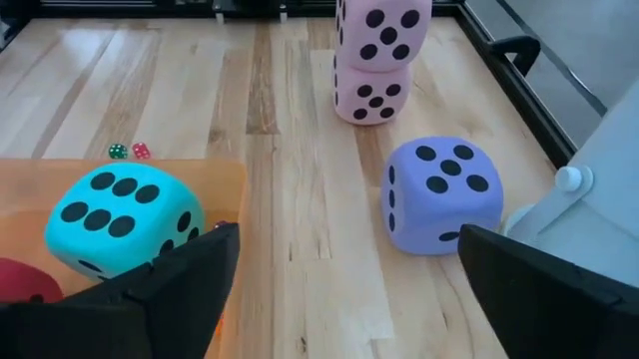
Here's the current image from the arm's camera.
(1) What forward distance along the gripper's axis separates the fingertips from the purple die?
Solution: about 13.2 cm
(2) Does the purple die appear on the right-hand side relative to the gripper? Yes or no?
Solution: yes
